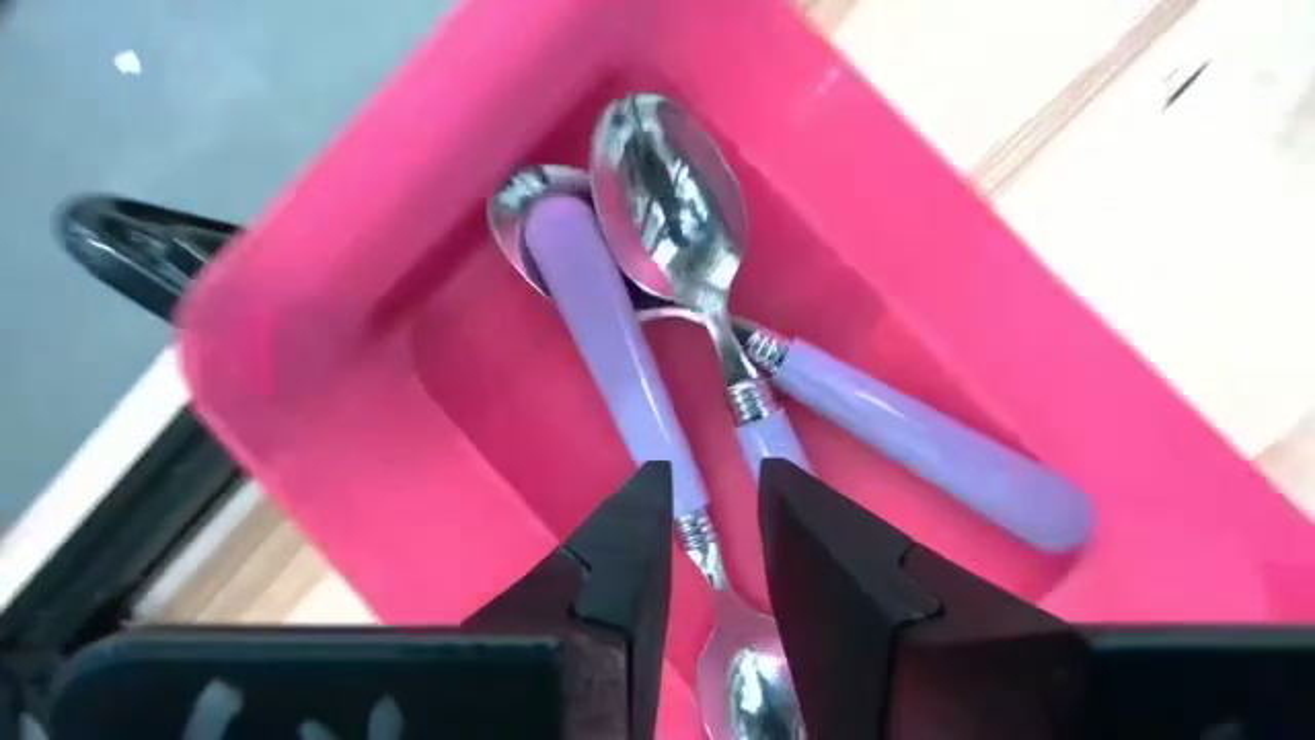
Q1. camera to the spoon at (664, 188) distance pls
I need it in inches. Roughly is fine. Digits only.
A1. 6

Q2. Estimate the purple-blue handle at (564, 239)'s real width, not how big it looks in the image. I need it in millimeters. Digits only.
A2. 15

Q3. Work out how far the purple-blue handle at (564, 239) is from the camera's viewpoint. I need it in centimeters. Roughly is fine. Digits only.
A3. 16

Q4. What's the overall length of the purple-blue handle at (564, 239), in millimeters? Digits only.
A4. 83

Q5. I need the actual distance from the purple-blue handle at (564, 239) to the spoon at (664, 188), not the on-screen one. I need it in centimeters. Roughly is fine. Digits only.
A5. 3

